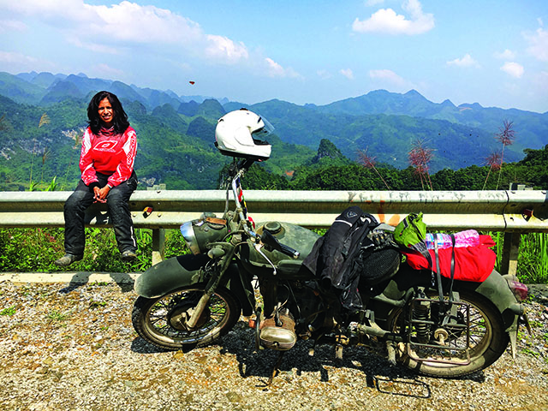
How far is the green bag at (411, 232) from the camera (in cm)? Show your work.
Edges: (410, 213), (409, 248)
Physical size: about 22.0 cm
Apparent size = sqrt((410 - 409)^2 + (248 - 213)^2) = 35 px
Focal length: about 400 px
Distance = focal length * physical size / apparent size = 400 * 22.0 / 35 = 251.4 cm
